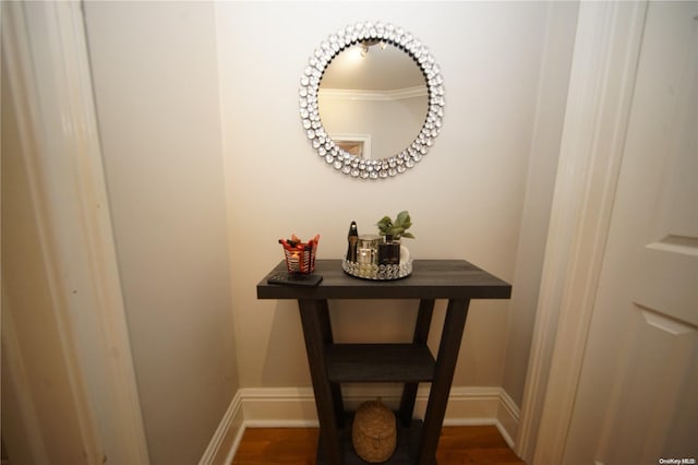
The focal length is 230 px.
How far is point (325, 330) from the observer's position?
106 centimetres

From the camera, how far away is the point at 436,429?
34.7 inches

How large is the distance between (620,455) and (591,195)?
90 centimetres

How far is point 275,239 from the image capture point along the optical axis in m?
1.08

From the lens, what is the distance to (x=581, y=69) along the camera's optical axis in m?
0.81

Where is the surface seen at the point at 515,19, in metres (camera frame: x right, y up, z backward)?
(0.68, 0.88, -0.96)

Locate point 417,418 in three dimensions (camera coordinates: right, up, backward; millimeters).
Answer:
(352, -959, -1204)

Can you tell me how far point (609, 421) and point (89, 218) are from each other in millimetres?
1670

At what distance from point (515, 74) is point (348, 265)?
1.07 meters

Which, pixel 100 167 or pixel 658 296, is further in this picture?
pixel 658 296

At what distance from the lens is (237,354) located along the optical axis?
1.16m

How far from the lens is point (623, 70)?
737mm

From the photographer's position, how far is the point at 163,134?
0.70 m

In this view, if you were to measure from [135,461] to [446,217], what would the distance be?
4.22ft

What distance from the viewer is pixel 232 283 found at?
1108 mm

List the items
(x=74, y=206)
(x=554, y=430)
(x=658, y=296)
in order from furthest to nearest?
(x=554, y=430) > (x=658, y=296) > (x=74, y=206)

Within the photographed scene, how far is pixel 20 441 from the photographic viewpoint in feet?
1.80

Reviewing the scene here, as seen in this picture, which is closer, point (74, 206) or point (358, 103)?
point (74, 206)

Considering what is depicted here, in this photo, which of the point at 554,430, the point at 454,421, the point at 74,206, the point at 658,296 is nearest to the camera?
the point at 74,206

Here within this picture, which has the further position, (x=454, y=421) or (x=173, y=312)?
(x=454, y=421)

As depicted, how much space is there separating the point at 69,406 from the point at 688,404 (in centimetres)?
164

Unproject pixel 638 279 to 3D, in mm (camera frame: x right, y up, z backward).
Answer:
(919, -151, -741)

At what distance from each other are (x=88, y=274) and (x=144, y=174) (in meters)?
0.28
